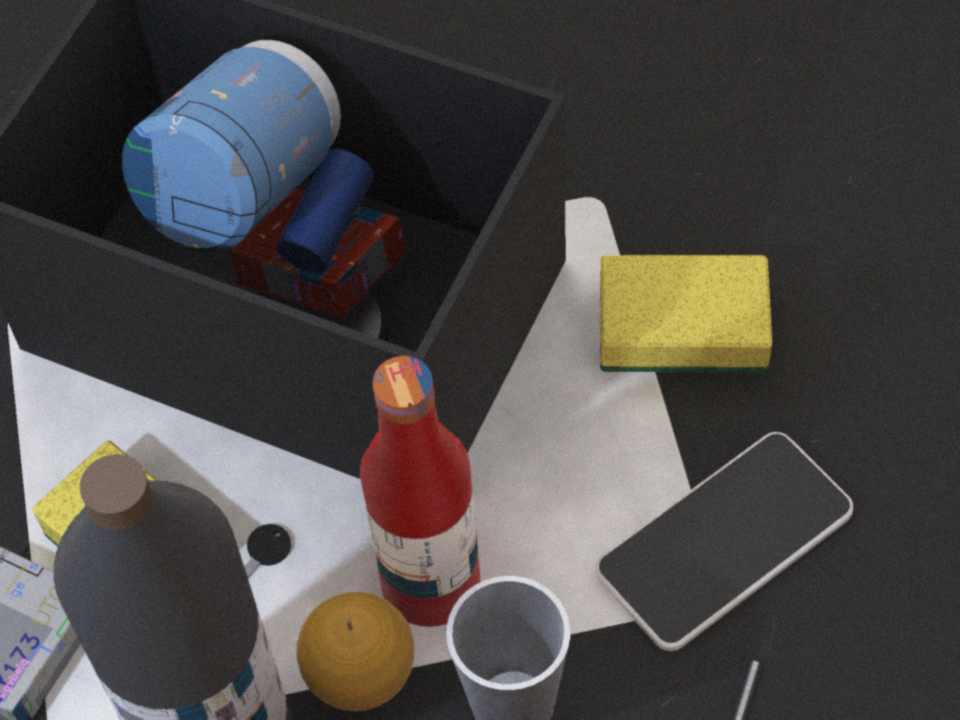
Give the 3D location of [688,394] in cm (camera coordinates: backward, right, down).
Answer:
(-126.5, 13.1, 2.2)

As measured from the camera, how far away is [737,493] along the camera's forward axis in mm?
1217

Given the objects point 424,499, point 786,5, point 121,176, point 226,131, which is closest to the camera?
point 424,499

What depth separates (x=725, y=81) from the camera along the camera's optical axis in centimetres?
139.7

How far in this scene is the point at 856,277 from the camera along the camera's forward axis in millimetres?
1307

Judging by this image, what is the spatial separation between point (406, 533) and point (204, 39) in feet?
1.25

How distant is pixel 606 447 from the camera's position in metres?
1.25

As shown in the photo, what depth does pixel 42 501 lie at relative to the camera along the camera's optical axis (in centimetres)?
120.3

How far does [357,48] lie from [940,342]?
413 mm

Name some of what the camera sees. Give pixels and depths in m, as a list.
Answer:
- bottle (418, 498): 1.062 m
- cylinder (325, 211): 1.214 m

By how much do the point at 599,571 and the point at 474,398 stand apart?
129 mm

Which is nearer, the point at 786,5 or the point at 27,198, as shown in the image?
the point at 27,198

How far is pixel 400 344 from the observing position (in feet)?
4.23

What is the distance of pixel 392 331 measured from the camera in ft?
4.25

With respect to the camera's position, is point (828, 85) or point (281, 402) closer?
point (281, 402)

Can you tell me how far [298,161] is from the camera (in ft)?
3.90

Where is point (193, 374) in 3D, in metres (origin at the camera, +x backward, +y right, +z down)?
(-1.221, -0.174, 0.009)

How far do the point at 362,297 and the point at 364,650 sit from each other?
0.24 meters
